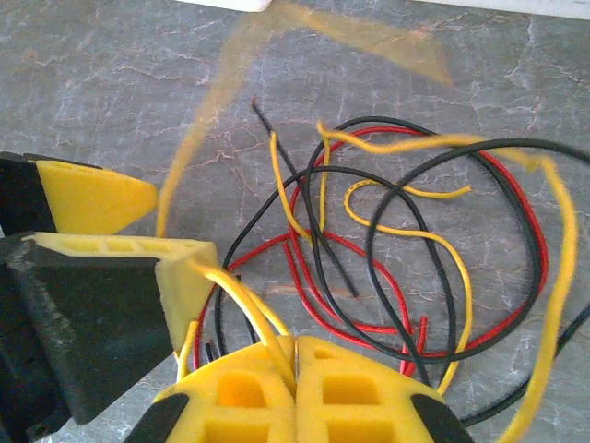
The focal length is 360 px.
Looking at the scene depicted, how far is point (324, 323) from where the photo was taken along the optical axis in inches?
7.91

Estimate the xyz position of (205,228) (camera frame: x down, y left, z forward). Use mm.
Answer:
(7, 63, 243)

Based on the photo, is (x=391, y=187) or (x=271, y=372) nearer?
(x=271, y=372)

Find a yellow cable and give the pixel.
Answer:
[235,295]

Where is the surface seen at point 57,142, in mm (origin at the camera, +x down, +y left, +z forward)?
(-67, 214, 317)

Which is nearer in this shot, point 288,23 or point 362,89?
point 362,89

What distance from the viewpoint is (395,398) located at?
62mm

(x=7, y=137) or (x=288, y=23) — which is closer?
(x=288, y=23)

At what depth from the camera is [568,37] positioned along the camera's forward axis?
0.640 feet

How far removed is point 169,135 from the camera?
27.4 centimetres

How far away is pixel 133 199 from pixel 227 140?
0.252ft

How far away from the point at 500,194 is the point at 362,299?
0.300 ft

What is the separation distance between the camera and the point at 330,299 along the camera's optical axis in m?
0.200

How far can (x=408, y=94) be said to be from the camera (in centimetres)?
21.8

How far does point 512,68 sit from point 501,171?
62mm

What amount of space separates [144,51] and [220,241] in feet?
0.629

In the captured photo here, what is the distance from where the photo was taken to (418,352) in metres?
0.180

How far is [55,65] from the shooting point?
1.133 feet
